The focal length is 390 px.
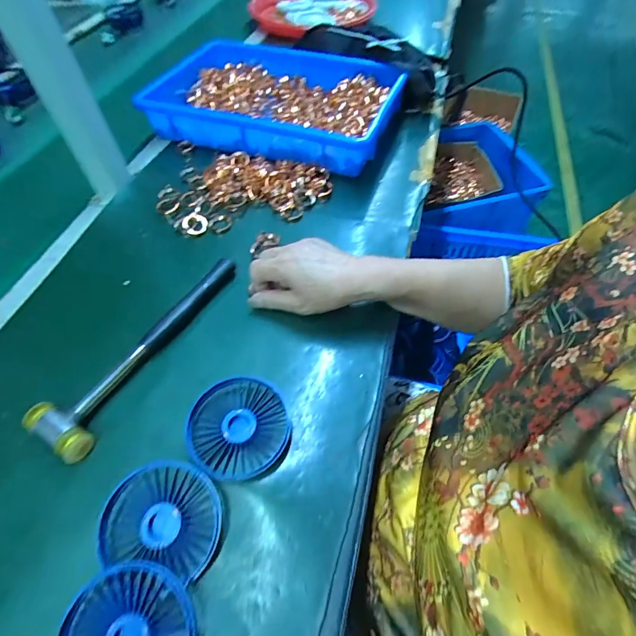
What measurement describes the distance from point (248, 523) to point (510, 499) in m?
0.191

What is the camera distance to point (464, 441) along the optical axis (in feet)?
0.844

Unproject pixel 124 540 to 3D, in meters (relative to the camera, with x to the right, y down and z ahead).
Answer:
(-0.143, 0.165, 0.285)

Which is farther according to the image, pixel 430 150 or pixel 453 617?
pixel 430 150

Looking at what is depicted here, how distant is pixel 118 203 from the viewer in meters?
0.489

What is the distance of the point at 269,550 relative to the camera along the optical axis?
11.35 inches

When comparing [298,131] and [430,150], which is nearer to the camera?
[298,131]

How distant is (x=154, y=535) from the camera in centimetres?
28.4

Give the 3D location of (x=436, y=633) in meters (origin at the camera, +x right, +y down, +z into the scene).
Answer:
(0.066, 0.177, 0.216)

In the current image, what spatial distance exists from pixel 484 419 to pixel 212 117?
48.8 cm

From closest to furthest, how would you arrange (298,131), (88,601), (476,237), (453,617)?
(453,617), (88,601), (298,131), (476,237)

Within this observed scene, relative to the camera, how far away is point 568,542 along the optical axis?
16.9cm

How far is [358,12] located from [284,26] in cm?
31.2

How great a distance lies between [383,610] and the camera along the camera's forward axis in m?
0.309

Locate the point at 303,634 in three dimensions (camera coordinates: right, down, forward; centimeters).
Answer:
(-1.0, 21.6, 26.2)

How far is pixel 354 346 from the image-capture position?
15.28 inches

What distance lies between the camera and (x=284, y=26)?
2.447 ft

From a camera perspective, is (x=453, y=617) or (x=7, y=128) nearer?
(x=453, y=617)

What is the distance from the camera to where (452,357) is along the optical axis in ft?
2.772

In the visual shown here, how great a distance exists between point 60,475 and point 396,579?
283 millimetres

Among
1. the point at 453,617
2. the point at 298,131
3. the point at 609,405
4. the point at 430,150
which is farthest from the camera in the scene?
the point at 430,150

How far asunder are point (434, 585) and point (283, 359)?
22.1 centimetres

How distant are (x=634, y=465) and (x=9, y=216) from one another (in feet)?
2.189
